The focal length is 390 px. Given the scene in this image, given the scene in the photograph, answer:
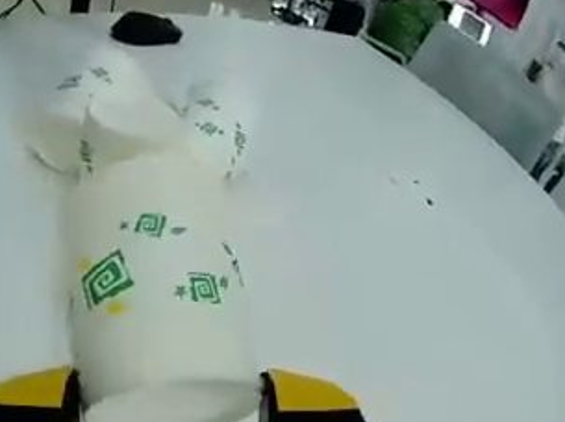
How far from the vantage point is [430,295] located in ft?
1.089

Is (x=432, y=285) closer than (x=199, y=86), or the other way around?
(x=199, y=86)

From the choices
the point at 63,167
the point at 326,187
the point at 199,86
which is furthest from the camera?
the point at 326,187

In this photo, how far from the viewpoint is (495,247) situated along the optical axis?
1.536 ft

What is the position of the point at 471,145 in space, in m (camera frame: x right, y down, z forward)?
(0.407, -0.125, 0.746)

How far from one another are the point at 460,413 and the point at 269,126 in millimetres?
338

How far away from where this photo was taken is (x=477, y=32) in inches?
91.80

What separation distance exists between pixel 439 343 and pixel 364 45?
3.036 ft

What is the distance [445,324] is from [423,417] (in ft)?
0.320

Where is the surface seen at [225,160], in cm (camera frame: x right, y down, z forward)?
(-3.9, -3.5, 26.2)

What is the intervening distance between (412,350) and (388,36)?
195.6 cm

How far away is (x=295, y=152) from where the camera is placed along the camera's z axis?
403mm

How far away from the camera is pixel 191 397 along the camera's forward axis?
0.300 ft

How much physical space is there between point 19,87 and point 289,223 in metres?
0.283

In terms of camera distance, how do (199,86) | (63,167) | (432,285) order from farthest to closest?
(432,285) → (199,86) → (63,167)

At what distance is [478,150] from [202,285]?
79.2cm

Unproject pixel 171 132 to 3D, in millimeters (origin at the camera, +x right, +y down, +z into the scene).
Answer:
(-58, -42, 197)

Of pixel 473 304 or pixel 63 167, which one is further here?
pixel 473 304

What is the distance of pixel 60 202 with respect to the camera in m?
0.229

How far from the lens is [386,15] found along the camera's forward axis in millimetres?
1861

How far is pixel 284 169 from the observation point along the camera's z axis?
372 millimetres

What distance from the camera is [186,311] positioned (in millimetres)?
96

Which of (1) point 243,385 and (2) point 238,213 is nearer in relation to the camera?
(1) point 243,385
